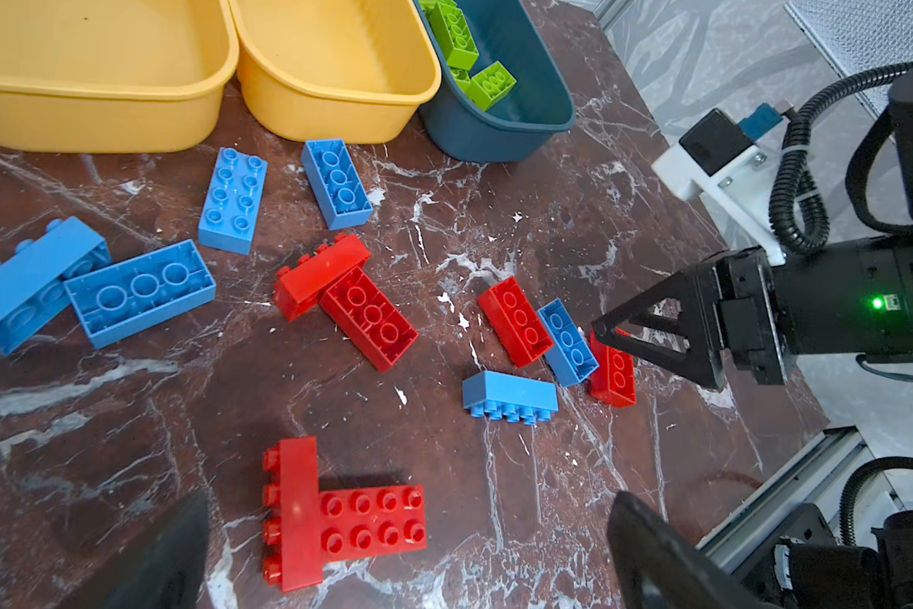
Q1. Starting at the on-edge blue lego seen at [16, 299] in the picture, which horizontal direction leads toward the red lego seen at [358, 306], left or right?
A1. Right.

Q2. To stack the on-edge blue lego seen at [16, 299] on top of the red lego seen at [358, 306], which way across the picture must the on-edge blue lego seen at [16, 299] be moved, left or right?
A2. Right.

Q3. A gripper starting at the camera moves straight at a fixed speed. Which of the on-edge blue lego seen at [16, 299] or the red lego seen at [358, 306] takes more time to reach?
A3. The red lego.

